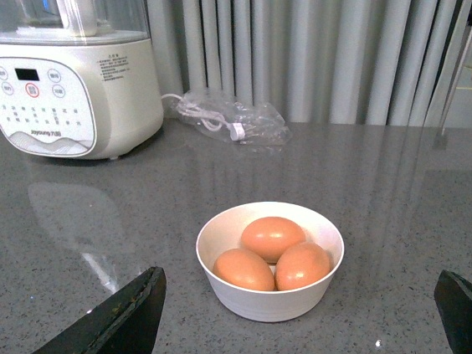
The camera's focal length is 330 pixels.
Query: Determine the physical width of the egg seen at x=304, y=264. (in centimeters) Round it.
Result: about 5 cm
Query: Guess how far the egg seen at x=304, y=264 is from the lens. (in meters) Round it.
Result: about 0.25 m
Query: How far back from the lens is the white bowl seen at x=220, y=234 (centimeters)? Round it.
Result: about 30 cm
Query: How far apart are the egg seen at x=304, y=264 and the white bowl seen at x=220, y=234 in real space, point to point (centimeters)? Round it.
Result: about 8 cm
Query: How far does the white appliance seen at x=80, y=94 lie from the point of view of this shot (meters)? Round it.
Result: about 0.43 m
